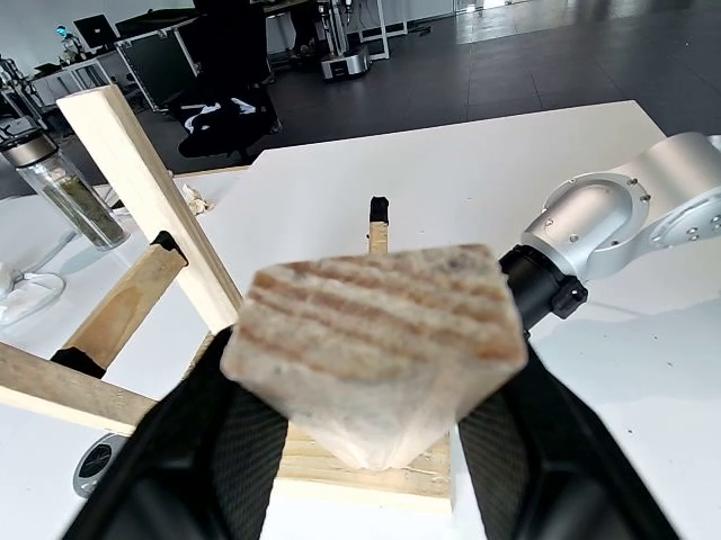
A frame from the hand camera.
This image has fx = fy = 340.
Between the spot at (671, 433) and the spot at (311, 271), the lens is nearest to the spot at (311, 271).
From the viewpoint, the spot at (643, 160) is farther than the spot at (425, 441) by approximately 0.129 metres.
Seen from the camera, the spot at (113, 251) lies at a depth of 0.459 metres.
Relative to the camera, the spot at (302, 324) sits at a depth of 0.062 metres.
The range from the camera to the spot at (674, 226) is 0.196 metres.
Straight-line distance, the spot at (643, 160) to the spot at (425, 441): 0.231 metres.
